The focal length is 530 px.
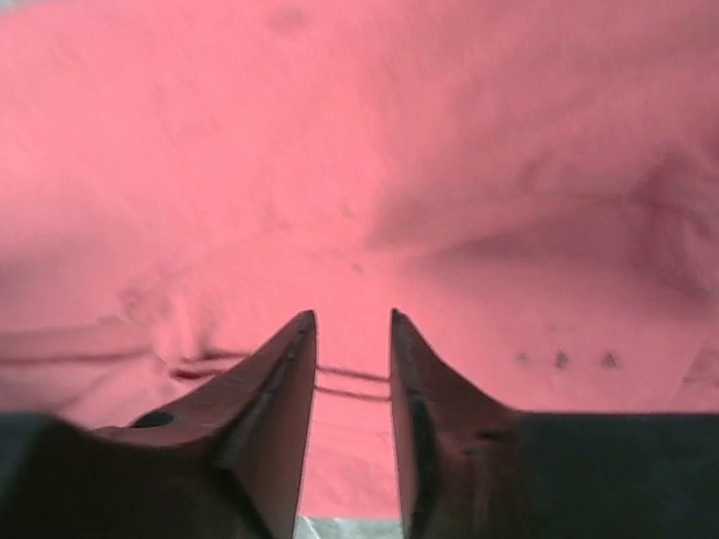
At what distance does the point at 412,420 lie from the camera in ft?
0.26

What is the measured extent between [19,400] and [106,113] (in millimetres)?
188

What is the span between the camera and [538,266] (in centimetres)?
16.4

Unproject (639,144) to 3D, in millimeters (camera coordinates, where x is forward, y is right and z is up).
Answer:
(143, 77, 35)

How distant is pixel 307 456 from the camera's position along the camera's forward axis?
0.817 ft

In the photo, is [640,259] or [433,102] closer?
[640,259]

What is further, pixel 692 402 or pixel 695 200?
pixel 692 402

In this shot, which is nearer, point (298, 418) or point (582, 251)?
point (298, 418)

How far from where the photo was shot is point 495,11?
0.16 meters

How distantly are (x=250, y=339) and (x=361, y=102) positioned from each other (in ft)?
0.38

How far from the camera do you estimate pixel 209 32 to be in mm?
187

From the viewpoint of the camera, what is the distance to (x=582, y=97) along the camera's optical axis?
15.3cm

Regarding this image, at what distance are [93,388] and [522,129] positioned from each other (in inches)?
9.81

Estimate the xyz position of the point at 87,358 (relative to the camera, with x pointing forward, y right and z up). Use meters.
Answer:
(0.274, -0.140, -0.046)

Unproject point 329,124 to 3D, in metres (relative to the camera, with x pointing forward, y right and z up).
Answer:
(0.185, -0.011, 0.051)

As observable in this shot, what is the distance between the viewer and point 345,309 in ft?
0.69

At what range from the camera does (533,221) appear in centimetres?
15.9

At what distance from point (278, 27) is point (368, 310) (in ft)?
0.35

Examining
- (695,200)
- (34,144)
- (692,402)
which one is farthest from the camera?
(34,144)

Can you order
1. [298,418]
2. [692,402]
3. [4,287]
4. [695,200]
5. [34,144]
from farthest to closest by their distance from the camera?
[4,287] → [34,144] → [692,402] → [695,200] → [298,418]

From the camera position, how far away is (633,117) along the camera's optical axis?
0.473 ft

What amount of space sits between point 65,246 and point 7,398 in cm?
12.1

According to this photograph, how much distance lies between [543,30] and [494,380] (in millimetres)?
115
